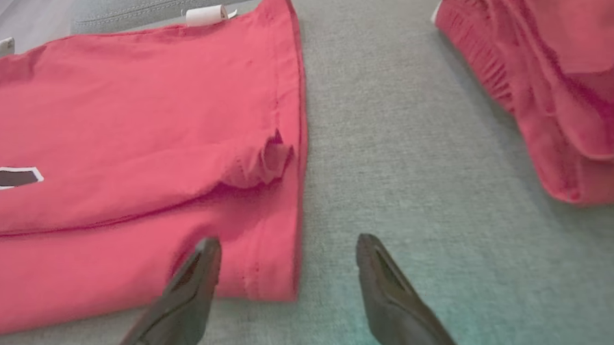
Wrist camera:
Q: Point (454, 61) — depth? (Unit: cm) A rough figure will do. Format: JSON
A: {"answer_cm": 20}
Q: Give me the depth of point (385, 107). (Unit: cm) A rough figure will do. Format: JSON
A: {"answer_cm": 18}
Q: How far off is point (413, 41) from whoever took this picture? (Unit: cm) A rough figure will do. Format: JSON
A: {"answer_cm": 22}
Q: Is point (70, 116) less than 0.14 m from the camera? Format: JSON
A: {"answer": false}
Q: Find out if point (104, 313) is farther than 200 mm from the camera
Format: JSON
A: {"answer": false}
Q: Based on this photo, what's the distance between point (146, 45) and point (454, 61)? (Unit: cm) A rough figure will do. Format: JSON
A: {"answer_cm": 20}
